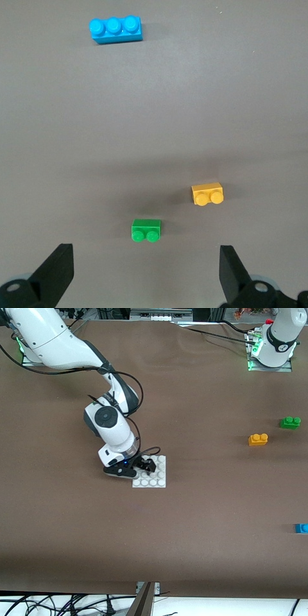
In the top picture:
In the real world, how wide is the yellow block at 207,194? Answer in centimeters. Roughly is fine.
Roughly 4 cm.

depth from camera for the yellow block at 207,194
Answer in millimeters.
524 mm from the camera.

